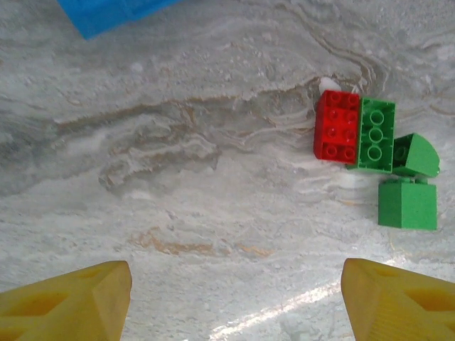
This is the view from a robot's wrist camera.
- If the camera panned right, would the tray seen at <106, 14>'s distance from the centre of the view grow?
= yes
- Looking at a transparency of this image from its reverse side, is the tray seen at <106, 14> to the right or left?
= right
